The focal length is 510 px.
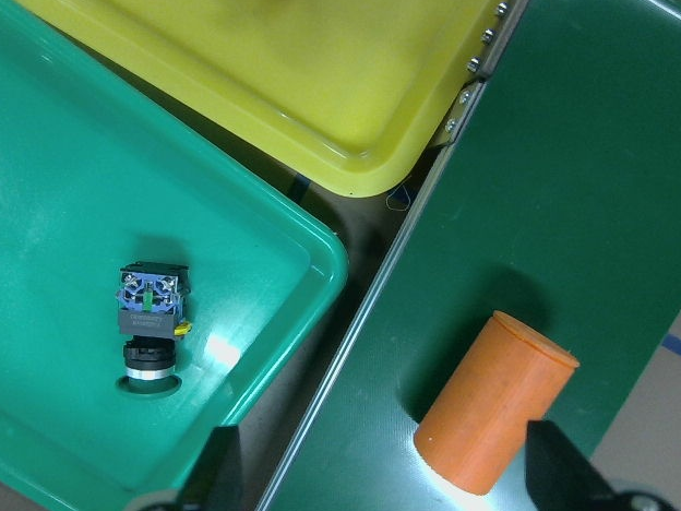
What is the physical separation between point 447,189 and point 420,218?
0.02m

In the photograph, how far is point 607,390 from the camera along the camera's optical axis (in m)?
0.27

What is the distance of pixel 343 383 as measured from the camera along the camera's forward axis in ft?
0.88

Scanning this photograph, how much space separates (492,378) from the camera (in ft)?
0.79

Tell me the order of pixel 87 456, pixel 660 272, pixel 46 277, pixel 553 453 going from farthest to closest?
pixel 87 456 → pixel 46 277 → pixel 660 272 → pixel 553 453

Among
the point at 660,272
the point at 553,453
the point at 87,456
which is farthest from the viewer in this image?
the point at 87,456

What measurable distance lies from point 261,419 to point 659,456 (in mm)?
284

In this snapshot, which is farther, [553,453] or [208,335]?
[208,335]

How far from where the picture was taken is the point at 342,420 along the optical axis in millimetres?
272

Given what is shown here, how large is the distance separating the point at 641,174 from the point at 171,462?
0.33 meters

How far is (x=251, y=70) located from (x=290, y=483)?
236 millimetres

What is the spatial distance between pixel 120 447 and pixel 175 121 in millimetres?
220

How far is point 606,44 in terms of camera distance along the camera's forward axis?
0.24 m

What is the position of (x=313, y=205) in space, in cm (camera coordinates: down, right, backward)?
(-3.1, -1.7, -32.0)

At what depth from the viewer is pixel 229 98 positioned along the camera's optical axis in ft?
0.92

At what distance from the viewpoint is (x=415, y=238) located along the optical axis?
0.26 m

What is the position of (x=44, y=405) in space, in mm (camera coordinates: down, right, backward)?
(99, -195, -334)

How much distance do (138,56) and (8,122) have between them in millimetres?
97

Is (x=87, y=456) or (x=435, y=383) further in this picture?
(x=87, y=456)

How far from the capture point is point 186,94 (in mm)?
275

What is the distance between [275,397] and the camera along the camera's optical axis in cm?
34.2

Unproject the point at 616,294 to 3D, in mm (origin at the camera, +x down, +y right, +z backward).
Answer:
(20, 143, -263)

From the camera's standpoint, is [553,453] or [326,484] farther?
[326,484]
